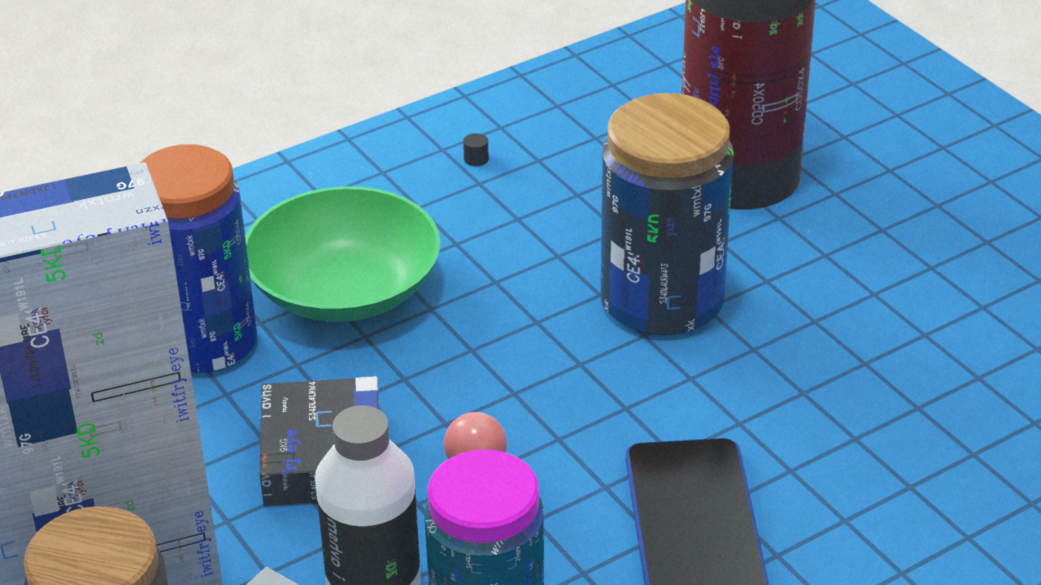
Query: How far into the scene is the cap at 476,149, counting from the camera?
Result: I'd estimate 1.52 m.
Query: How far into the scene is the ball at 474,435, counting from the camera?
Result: I'd estimate 1.25 m.
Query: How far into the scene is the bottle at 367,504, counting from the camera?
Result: I'd estimate 1.13 m.
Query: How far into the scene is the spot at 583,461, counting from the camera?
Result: I'd estimate 1.28 m.
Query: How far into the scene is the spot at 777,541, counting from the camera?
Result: I'd estimate 1.23 m.
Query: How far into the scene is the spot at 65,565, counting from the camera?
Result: I'd estimate 1.02 m.
